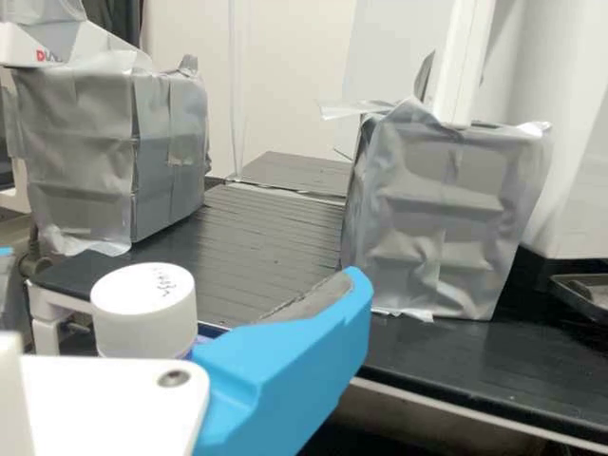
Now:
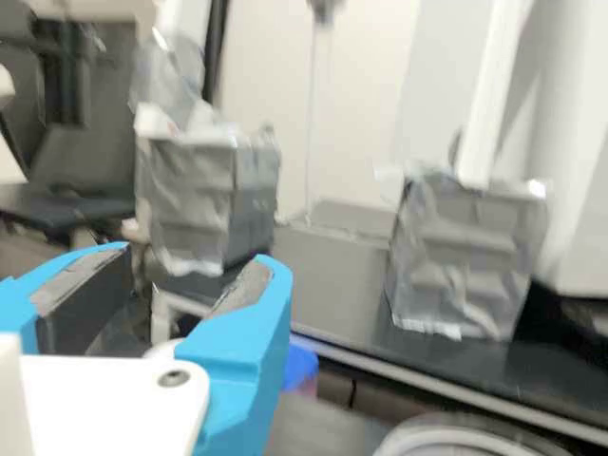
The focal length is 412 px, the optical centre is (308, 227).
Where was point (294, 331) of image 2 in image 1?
[220, 329]
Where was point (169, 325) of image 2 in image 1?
[55, 328]
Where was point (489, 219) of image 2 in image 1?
[471, 172]
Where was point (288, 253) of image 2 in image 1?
[223, 223]
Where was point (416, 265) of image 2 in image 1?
[378, 233]
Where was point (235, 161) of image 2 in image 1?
[133, 97]
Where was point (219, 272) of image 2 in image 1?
[125, 248]
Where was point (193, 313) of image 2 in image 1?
[82, 311]
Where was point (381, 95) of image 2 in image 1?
[332, 33]
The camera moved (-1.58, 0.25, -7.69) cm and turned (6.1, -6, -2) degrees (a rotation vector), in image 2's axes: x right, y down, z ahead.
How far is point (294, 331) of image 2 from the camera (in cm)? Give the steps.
In image 1: (220, 329)
Lens distortion: small
Without the rotation = (220, 329) rotated by (-6.1, 6, 2) degrees = (258, 372)
Shift in y = 372 - 331 = 41 px
Pixels from centre = 372 - 227 = 145 px
Depth = (focal length * move down - pixels from centre * move ahead) / shift = (412 * 0.25 - 145 * (-7.69)) / 41 = (103 - (-1115.05)) / 41 = 1218.05 / 41 = 29.7 cm
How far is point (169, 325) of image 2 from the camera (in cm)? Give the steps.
In image 1: (55, 328)
Lens distortion: small
Without the rotation = (55, 328) rotated by (-6.1, 6, 2) degrees = (101, 361)
Shift in x = 101 - 169 = -68 px
Pixels from centre = 101 - 308 = -207 px
Depth = (focal length * move right - pixels from centre * move ahead) / shift = (412 * (-1.58) - (-207) * (-7.69)) / (-68) = (-650.96 - 1591.83) / (-68) = -2242.79 / (-68) = 33.0 cm
